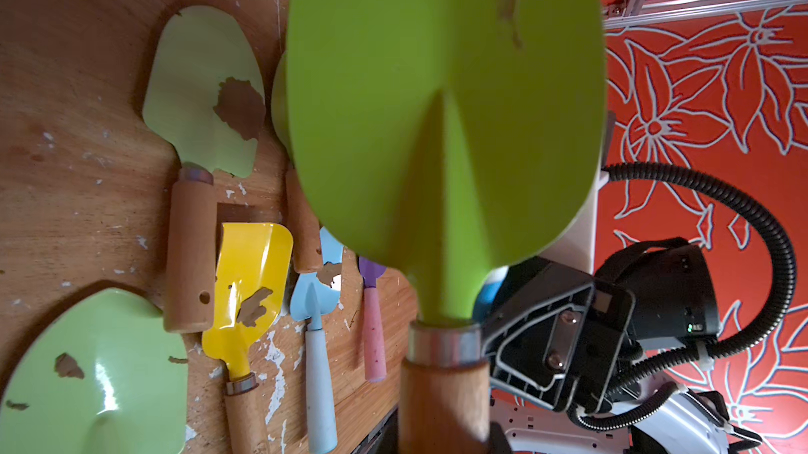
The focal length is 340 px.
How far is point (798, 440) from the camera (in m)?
0.681
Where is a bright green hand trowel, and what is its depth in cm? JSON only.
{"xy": [90, 424], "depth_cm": 16.5}
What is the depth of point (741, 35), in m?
0.692
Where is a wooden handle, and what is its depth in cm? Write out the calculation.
Pixel: (190, 257)
Edge pixels: (187, 332), (196, 180)
Span in the image = sqrt((196 - 187)^2 + (332 - 180)^2) = 152 px
Physical span ≈ 8.0 cm
Depth = focal length * physical span / span in the image = 340 * 8.0 / 152 = 17.9 cm
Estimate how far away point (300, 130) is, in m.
0.077
